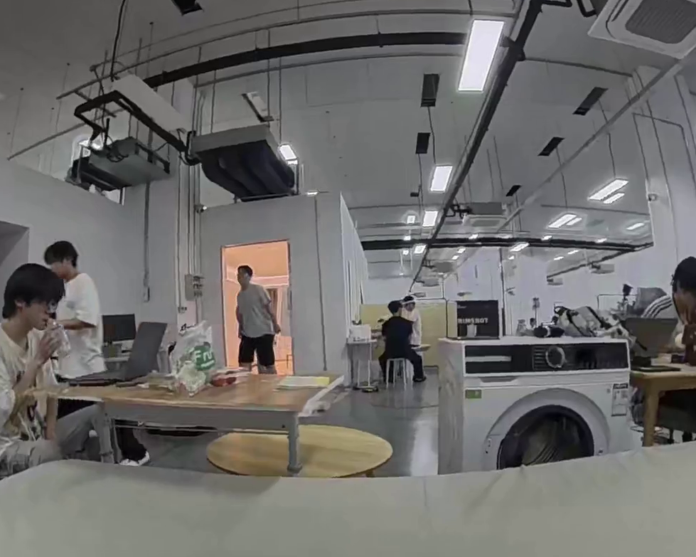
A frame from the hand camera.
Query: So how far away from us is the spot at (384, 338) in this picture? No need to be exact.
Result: 593 centimeters
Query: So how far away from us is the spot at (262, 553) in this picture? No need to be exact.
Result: 48 centimeters
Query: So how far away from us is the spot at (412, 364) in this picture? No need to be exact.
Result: 616 centimeters
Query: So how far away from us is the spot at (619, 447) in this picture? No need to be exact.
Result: 108 centimeters
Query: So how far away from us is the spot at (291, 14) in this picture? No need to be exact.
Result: 418 centimeters
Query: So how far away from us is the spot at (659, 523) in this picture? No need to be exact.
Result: 44 centimeters
